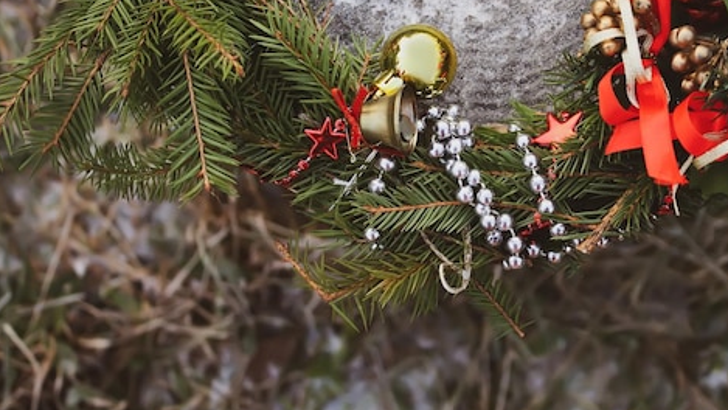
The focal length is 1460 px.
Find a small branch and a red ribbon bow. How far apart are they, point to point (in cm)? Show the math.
Small branch: at (197, 125), depth ≈ 62.9 cm
Red ribbon bow: at (644, 86), depth ≈ 60.3 cm
Offset across the image ≈ 19.1 cm
Depth offset = 62.9 - 60.3 = 2.6 cm
Distance = √(offset across the image² + depth offset²) = √(19.1² + 2.6²) = 19.3 cm
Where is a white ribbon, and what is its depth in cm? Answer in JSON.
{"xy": [630, 44], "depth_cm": 59.5}
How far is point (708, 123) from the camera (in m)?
0.608
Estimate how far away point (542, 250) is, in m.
0.653
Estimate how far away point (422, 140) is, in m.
0.669
